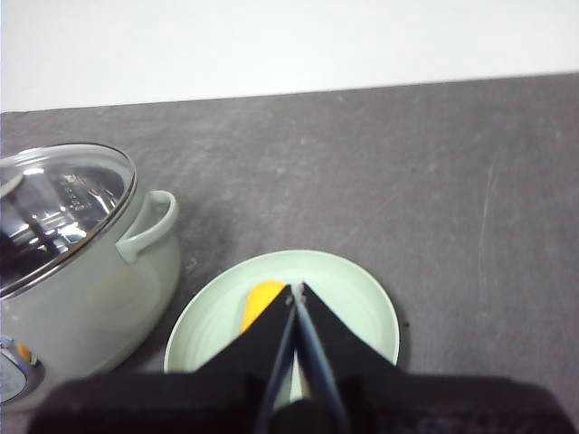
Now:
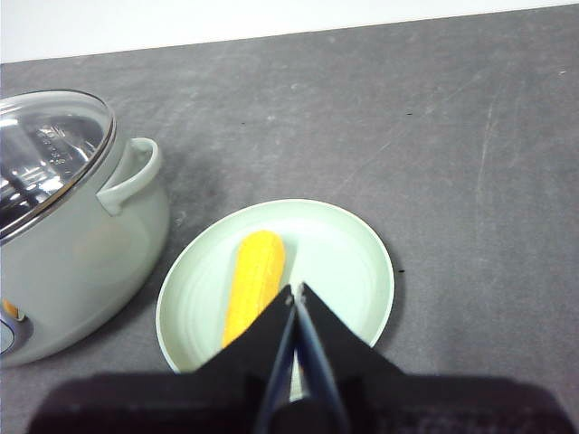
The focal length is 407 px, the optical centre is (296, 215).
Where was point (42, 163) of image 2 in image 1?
[62, 208]
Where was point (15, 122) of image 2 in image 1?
[41, 171]
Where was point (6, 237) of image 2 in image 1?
[28, 284]
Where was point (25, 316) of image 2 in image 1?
[38, 360]
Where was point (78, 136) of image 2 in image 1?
[99, 185]
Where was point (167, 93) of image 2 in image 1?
[183, 144]
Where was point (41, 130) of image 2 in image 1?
[64, 179]
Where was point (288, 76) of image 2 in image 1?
[297, 131]
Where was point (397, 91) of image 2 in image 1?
[401, 149]
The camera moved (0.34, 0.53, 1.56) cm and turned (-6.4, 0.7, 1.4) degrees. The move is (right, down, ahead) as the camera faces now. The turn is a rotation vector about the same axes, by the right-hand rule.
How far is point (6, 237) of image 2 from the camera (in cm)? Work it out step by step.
Same point in image 1: (28, 284)
Lens distortion: small
Corrected for the turn = (28, 284) rotated by (6.4, -0.7, -1.4) degrees = (26, 245)
Parallax in x = 26 − 6 = 20 px
Pixels from centre = 26 − 296 = -270 px
Depth = (focal length × move right − pixels from centre × move ahead) / parallax = (407 × 0.34 − (-270) × 1.56) / 20 = (138.38 − (-421.2)) / 20 = 559.58 / 20 = 28.0 cm
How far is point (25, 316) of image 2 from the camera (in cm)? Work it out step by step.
Same point in image 1: (38, 360)
Lens distortion: small
Corrected for the turn = (38, 360) rotated by (6.4, -0.7, -1.4) degrees = (43, 317)
Parallax in x = 43 − 25 = 18 px
Pixels from centre = 43 − 296 = -253 px
Depth = (focal length × move right − pixels from centre × move ahead) / parallax = (407 × 0.34 − (-253) × 1.56) / 18 = (138.38 − (-394.68)) / 18 = 533.06 / 18 = 29.6 cm
